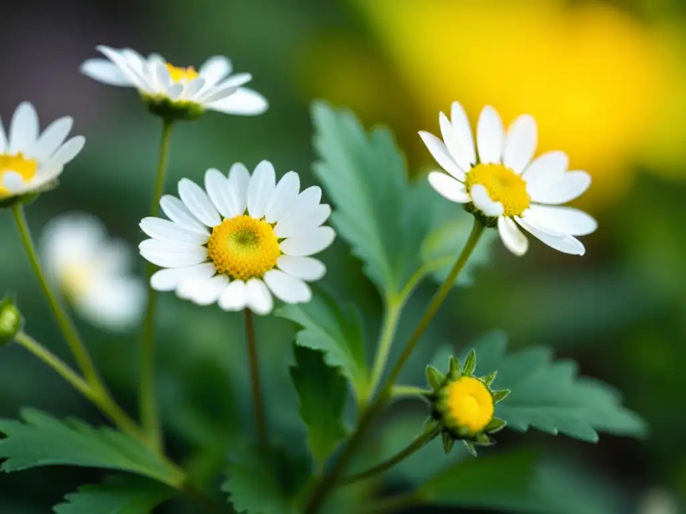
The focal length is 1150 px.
From the viewpoint, the green leaf at pixel (553, 393) is farther than the yellow disc floret at pixel (244, 247) by approximately 0.020 m.
The chamomile flower at pixel (239, 239) appears at a camera distance of 0.131 m.
The green flower stem at pixel (150, 314) lies at roughly 0.151 m from the camera.
